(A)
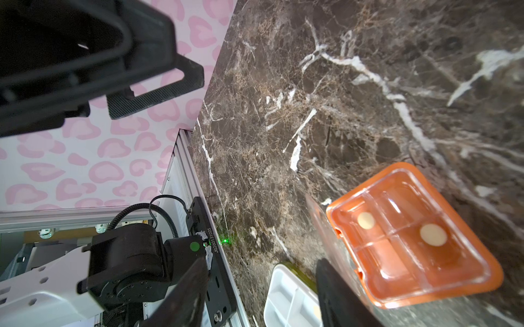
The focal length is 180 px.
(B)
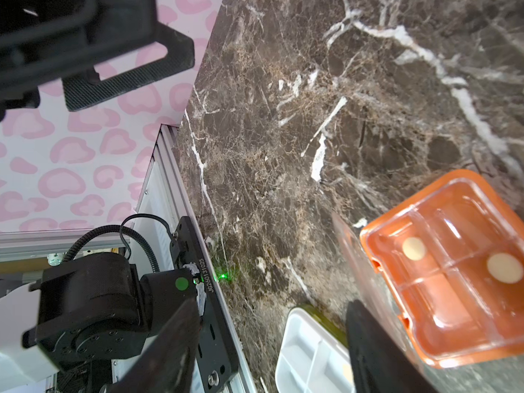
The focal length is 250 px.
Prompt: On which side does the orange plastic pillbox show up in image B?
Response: right

